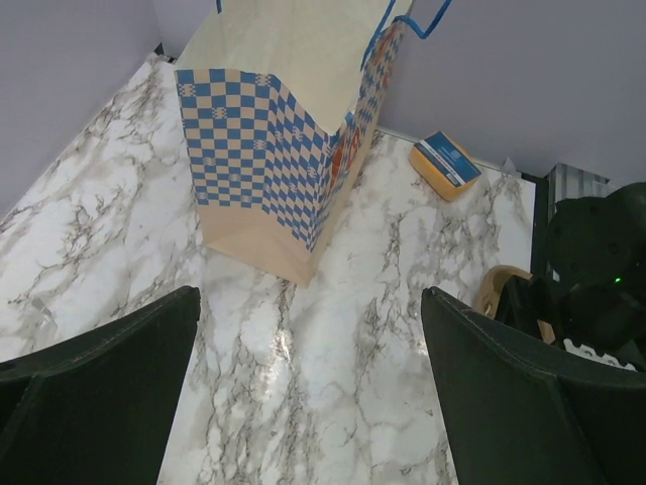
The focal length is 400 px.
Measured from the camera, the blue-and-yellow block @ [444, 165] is 61 cm away.
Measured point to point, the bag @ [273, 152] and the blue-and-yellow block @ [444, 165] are 34 cm apart.
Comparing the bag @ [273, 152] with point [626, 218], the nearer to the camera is point [626, 218].
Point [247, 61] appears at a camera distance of 43 cm.
